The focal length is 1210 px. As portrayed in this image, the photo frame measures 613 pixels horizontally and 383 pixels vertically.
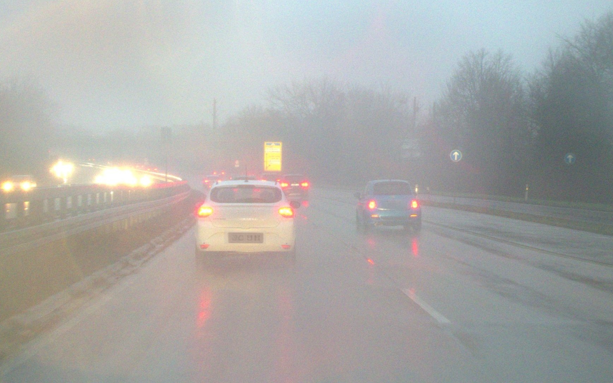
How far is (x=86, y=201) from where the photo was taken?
23.5m

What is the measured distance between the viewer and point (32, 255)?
1824cm

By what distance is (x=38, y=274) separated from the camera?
17928 mm

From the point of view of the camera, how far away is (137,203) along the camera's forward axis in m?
32.6

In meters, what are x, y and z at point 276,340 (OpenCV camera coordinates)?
(-0.49, 2.39, 19.51)

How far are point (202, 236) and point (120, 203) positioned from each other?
984 cm

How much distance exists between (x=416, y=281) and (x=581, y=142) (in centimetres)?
3379

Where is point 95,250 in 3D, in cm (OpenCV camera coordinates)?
(-407, 114, 2345)

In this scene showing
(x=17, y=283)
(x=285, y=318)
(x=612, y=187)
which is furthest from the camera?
(x=612, y=187)

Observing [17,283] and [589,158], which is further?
[589,158]

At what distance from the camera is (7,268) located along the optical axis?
60.2ft

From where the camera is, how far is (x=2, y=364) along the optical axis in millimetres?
9851

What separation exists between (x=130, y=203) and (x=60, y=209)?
9862mm

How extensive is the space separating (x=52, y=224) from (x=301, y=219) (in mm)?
4072

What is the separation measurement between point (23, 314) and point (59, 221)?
813 cm

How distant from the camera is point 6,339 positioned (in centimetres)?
1133

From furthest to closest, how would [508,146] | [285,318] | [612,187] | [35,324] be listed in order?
[508,146] → [612,187] → [285,318] → [35,324]

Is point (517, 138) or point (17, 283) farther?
point (517, 138)

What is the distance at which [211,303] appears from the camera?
19.5 metres

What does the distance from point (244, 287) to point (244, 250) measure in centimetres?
58

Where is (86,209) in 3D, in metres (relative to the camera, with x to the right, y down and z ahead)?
(-4.28, 0.35, 23.61)

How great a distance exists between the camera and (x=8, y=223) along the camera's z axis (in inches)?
662
